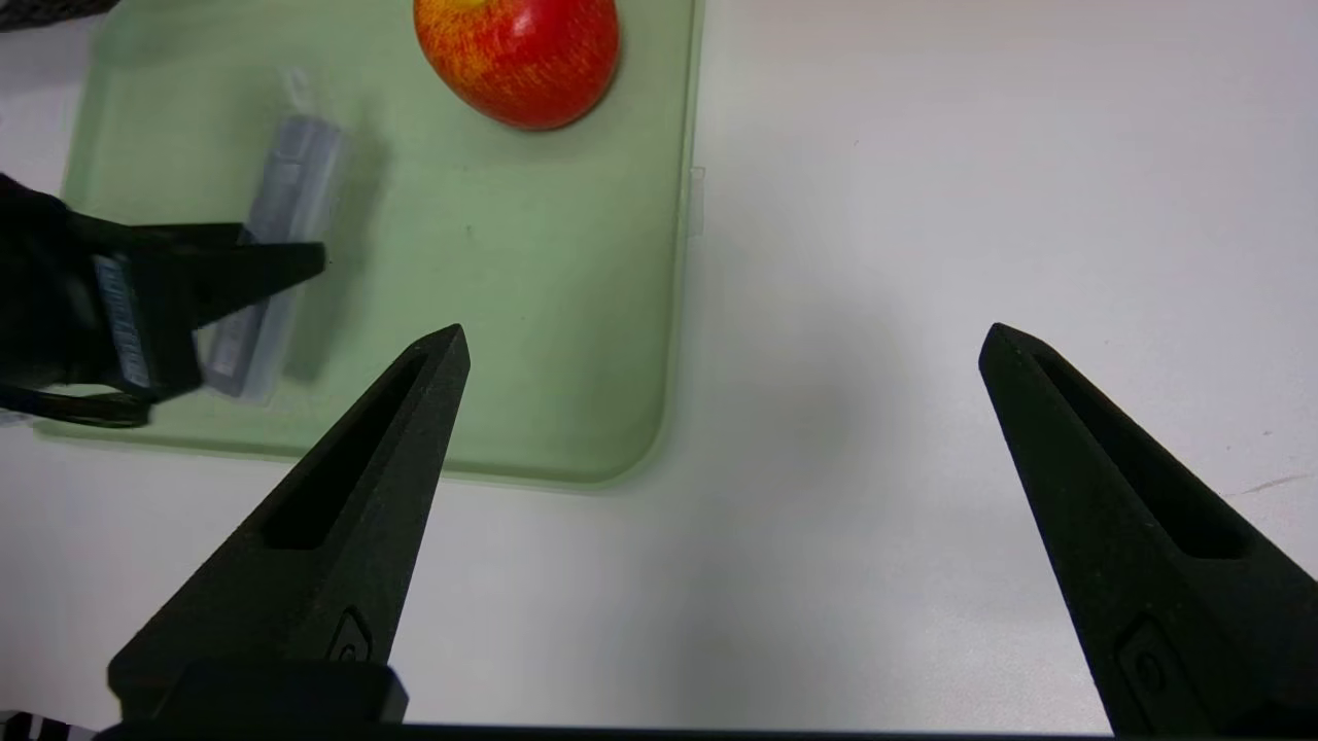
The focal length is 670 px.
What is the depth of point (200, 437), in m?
0.341
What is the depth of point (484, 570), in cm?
28.5
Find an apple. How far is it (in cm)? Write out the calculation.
Location: (519, 53)
Opposite edges: (431, 65), (616, 65)
Apparent size = 616 - 431 = 185 px
True size ~ 7.5 cm
Depth = focal length * true size / apparent size = 670 * 7.5 / 185 = 27.2 cm
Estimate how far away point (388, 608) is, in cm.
8.5
